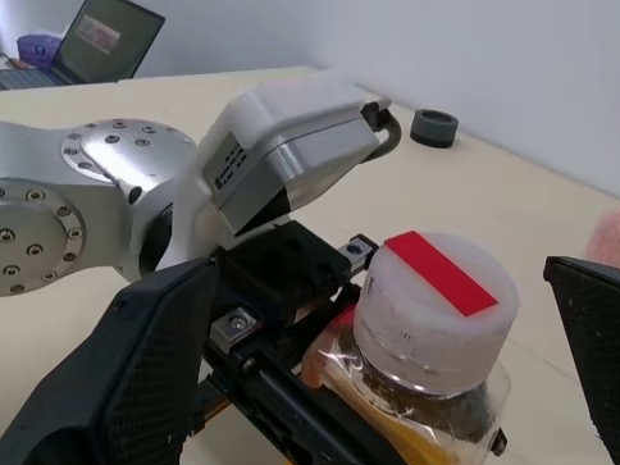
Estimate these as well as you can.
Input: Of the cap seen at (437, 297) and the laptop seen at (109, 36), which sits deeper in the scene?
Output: The laptop is the more distant one.
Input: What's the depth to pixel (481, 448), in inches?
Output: Approximately 5.3 inches.
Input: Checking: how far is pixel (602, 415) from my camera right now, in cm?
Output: 8.2 centimetres or so.
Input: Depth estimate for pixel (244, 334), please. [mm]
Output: Maybe 150 millimetres.
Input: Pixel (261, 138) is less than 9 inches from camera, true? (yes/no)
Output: yes
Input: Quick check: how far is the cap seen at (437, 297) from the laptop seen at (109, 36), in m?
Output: roughly 1.082 metres
